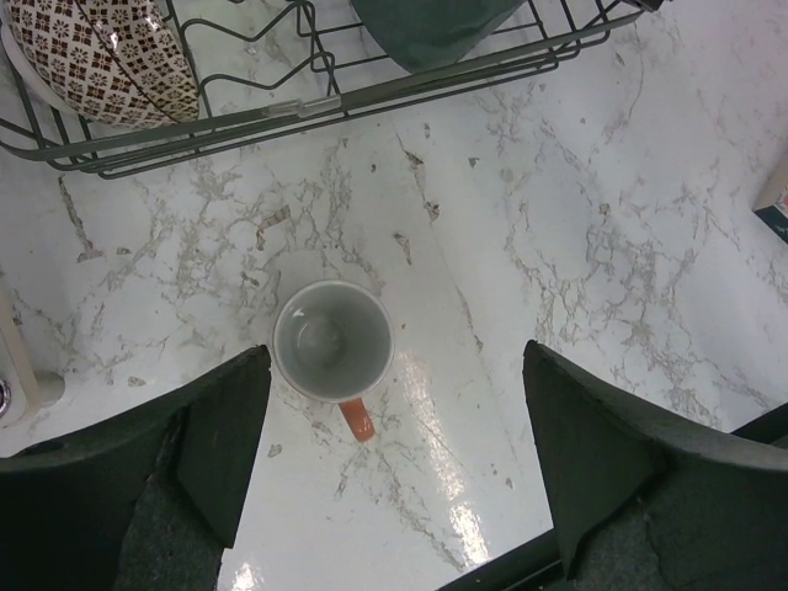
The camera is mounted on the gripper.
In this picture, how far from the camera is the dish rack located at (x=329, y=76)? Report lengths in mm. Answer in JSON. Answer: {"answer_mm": 380}
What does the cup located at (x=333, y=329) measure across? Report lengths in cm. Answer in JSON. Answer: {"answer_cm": 6.8}
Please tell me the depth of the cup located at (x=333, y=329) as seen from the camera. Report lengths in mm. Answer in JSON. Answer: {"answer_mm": 350}
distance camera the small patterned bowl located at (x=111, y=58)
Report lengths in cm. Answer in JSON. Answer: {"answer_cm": 23.2}
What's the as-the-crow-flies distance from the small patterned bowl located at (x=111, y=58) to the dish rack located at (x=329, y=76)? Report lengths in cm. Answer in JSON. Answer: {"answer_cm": 18.0}
